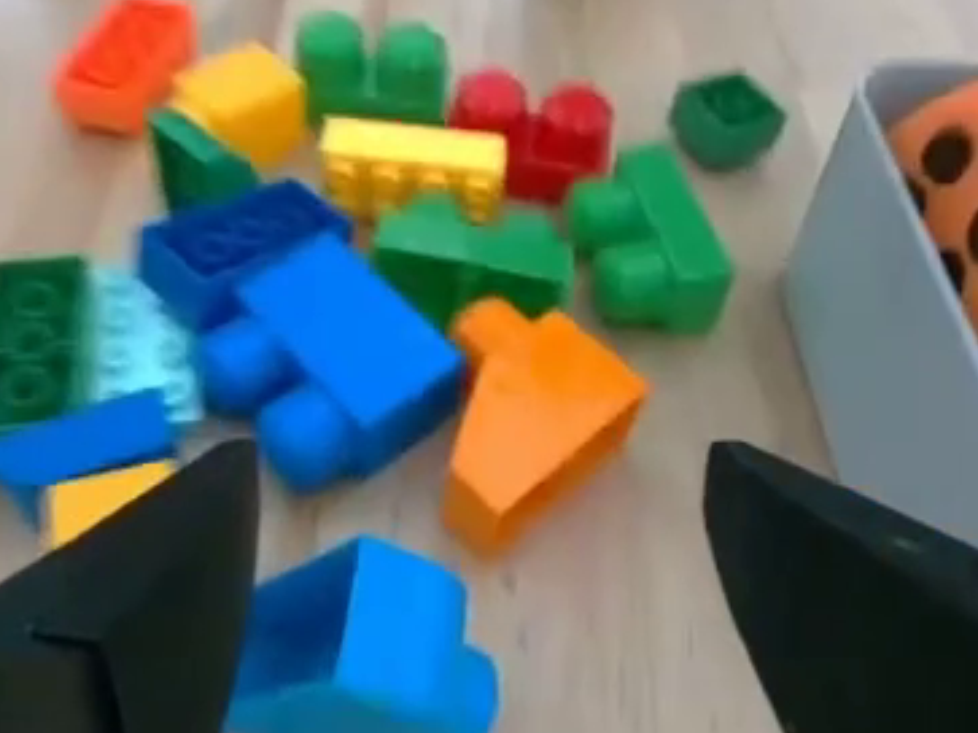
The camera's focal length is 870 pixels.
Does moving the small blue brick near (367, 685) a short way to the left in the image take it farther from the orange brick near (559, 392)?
Yes
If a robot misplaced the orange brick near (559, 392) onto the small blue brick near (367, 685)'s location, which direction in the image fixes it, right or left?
Right
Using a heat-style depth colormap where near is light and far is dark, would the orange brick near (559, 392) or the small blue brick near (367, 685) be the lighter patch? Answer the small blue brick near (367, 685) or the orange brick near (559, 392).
The small blue brick
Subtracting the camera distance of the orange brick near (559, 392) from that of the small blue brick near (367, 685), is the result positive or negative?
Negative
